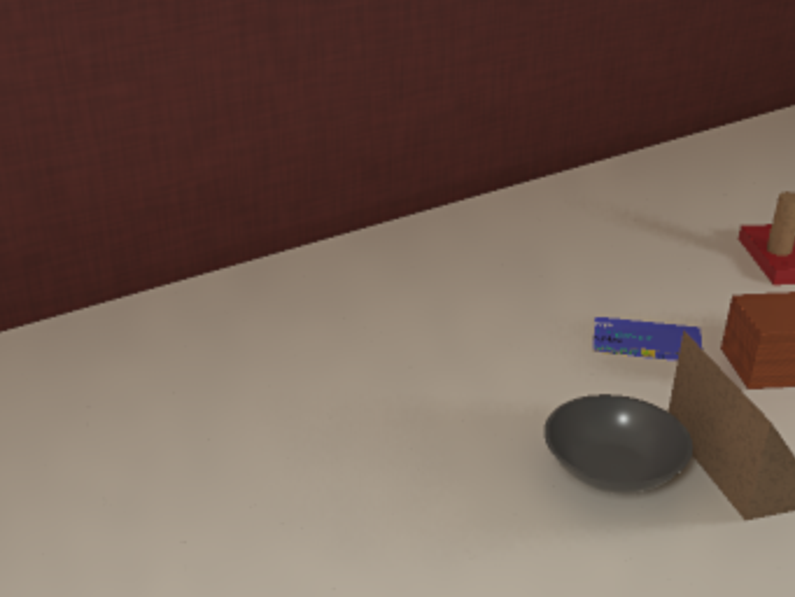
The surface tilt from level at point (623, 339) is 0 degrees.
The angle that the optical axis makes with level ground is 30 degrees.
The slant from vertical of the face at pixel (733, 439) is 0 degrees.
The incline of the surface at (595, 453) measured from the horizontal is 2 degrees.
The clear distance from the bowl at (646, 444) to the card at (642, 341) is 9.9 centimetres.
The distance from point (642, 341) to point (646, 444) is 14.4 centimetres.
